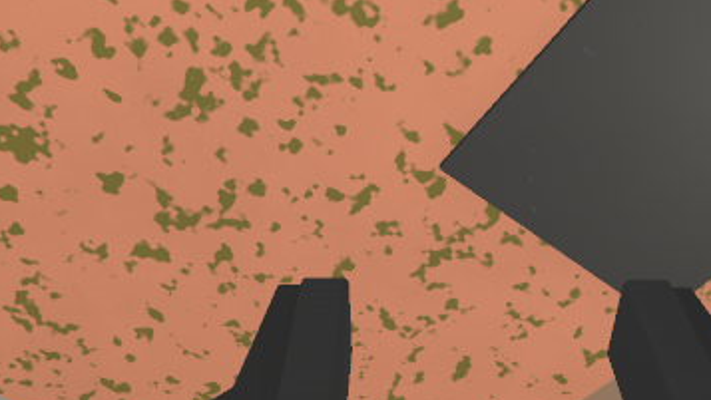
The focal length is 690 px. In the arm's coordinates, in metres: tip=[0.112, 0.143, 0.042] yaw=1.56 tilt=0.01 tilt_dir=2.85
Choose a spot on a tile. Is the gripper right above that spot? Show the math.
Tile: pixel (680, 110)
Where the gripper would land: (447, 78)
Gap right in the image: about 0.053 m
Gap up in the image: about -0.006 m
Image right, in the arm's axes = (cos(yaw), sin(yaw)) = (cos(1.56), sin(1.56)) = (0.011, 1.000)
Image up, in the arm's axes = (-sin(yaw), cos(yaw)) = (-1.000, 0.011)
Move = gap right * image right + gap up * image up = 0.053 * (0.011, 1.000) + (-0.006) * (-1.000, 0.011) = (0.007, 0.053) m
Target = tip + move = (0.112, 0.143) + (0.007, 0.053) = (0.119, 0.196) m
Distance to move = sqrt(0.007^2 + 0.053^2) = 0.053 m
Lined up (within 0.02 m)? 0.053 >= 0.02, so no
